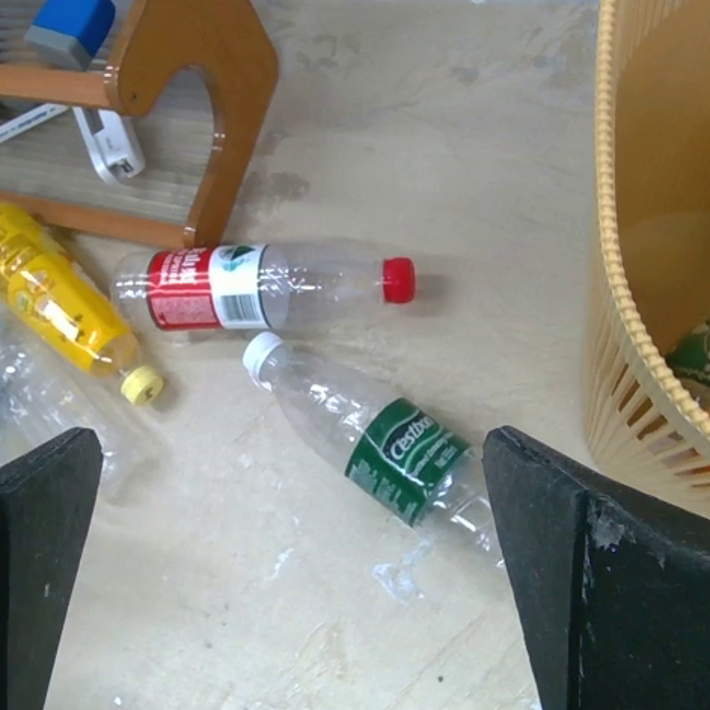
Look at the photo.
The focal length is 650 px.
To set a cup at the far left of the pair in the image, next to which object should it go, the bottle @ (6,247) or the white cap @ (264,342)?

the bottle

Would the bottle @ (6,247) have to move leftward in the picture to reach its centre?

no

